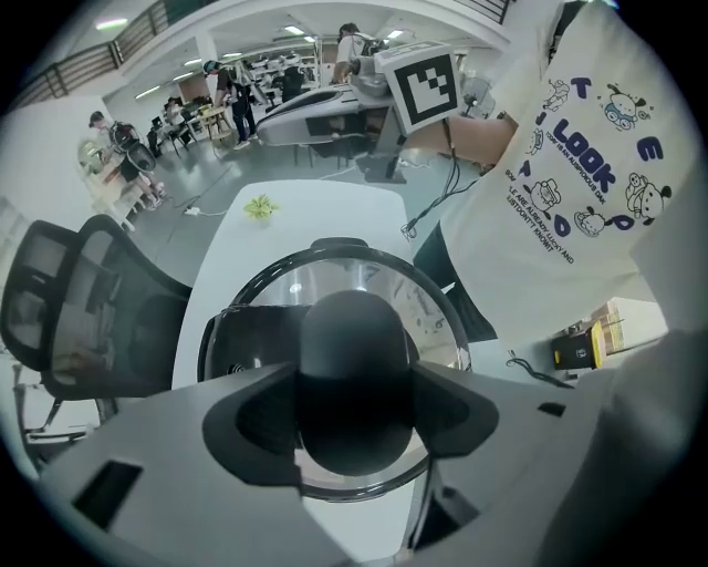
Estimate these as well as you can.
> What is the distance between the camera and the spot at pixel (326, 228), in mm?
470 millimeters.
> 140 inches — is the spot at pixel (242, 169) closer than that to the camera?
Yes.
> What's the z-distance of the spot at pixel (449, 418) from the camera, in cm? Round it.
6 centimeters.
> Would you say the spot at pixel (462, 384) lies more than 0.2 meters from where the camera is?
No.
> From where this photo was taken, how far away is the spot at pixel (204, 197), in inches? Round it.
69 inches.
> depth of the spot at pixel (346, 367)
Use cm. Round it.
9 centimeters.
